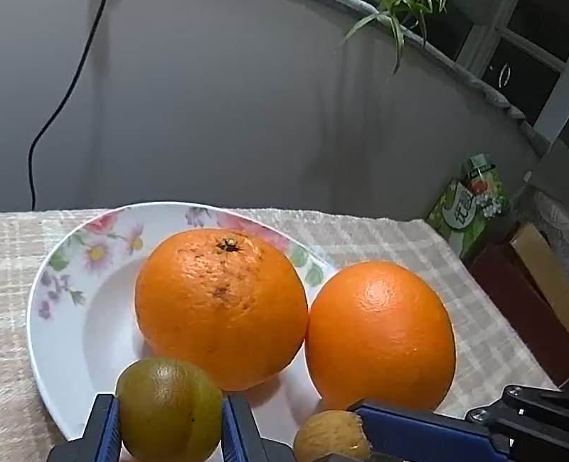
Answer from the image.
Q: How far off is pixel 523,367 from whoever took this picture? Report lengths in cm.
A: I'd estimate 35.2 cm.
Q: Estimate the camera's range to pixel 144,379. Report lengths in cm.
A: The camera is 10.3 cm from pixel 144,379.
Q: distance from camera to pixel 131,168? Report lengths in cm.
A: It's about 45.2 cm away.
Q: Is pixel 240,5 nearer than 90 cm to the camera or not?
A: yes
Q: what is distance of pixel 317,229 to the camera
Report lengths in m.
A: About 0.356 m.
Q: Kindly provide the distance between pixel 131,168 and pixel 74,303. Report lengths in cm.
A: Roughly 31.9 cm.
